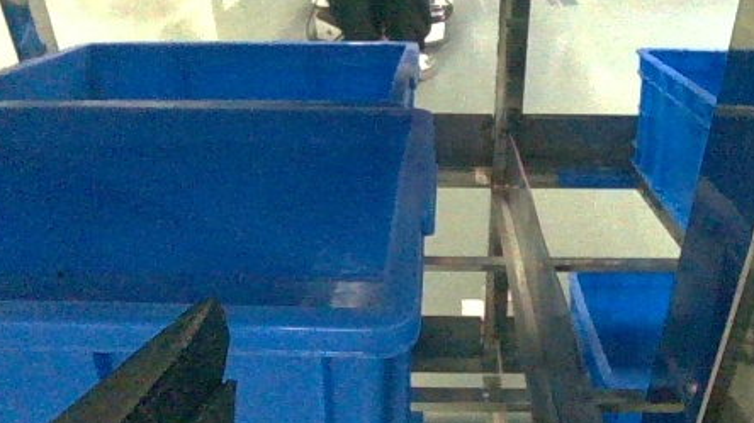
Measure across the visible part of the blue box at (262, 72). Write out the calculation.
True size ≈ 47.3 cm
Edge pixels: (4, 70), (417, 74)
Size in the image = √((417 - 4)² + (74 - 70)²) = 413 px
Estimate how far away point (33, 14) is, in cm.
88.5
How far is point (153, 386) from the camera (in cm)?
7.9
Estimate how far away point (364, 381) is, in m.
0.305
